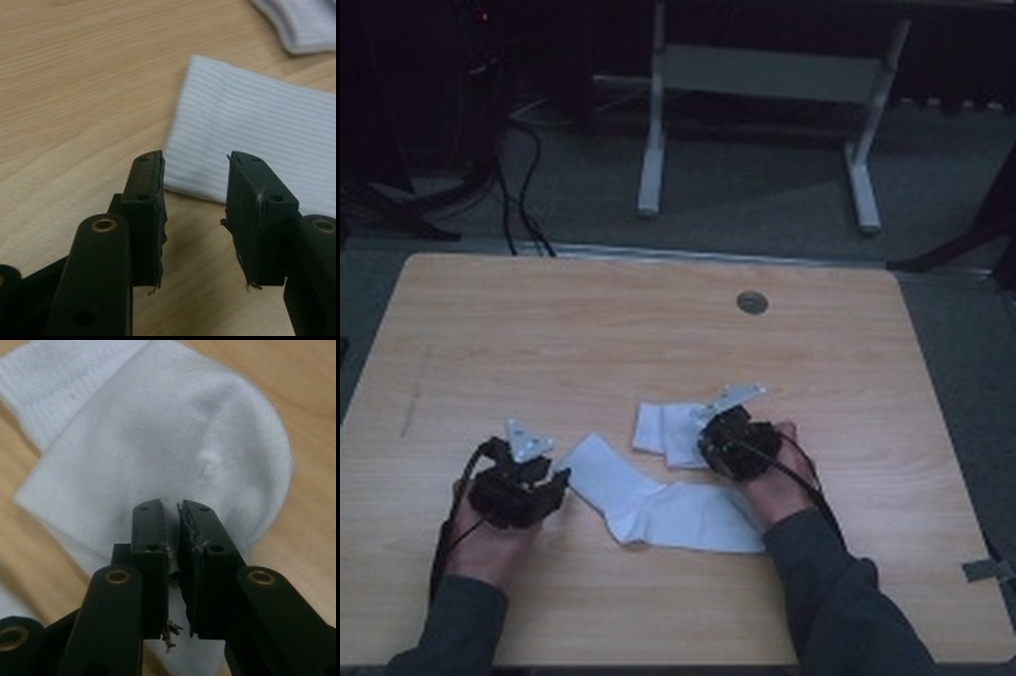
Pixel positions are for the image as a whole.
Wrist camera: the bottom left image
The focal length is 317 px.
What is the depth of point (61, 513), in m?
0.10
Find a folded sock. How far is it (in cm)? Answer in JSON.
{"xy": [159, 420], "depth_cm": 10.5}
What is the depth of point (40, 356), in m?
0.12
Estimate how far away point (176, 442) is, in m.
0.10
